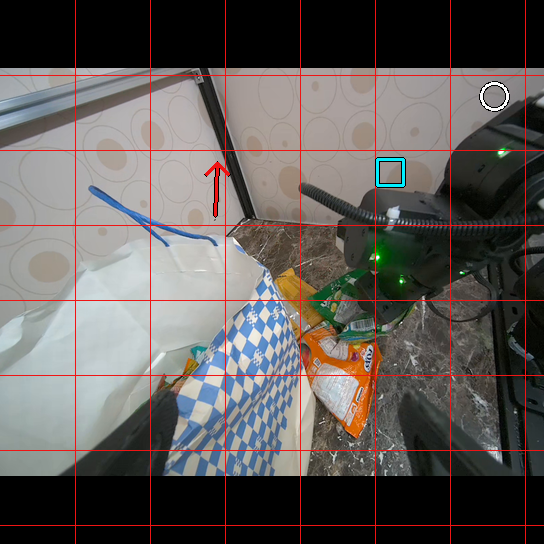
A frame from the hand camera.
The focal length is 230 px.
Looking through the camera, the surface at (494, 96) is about 39.1 centimetres away.
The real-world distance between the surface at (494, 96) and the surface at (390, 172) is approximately 21.5 centimetres.
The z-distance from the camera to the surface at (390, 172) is 56.6 centimetres.
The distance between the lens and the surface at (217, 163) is 76.2 centimetres.
